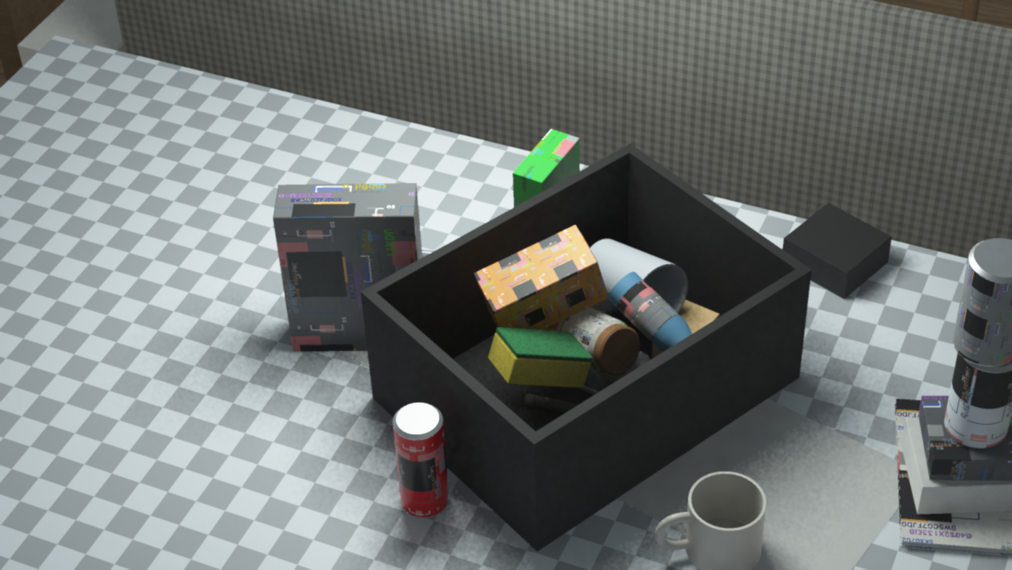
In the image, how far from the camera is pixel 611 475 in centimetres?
197.0

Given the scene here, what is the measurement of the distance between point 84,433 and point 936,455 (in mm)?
957

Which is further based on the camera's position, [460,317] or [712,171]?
[712,171]

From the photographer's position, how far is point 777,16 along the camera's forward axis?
2.36m

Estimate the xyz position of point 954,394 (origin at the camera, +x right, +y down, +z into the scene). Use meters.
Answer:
(0.468, 0.114, 1.900)

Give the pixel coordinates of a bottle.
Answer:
(648, 312)

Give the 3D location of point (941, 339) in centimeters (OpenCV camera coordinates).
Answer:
(51.9, 6.5, 217.1)

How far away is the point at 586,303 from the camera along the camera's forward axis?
2.05 metres

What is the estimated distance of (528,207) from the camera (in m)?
2.11

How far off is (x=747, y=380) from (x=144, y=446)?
69.0cm

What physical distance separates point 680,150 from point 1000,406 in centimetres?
80.5

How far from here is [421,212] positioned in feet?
7.78

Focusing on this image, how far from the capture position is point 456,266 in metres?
2.08

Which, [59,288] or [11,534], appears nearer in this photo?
[11,534]

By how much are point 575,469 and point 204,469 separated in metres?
0.43

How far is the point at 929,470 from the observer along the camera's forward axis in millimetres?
1935

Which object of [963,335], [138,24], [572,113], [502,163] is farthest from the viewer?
[138,24]

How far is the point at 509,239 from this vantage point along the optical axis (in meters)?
2.12
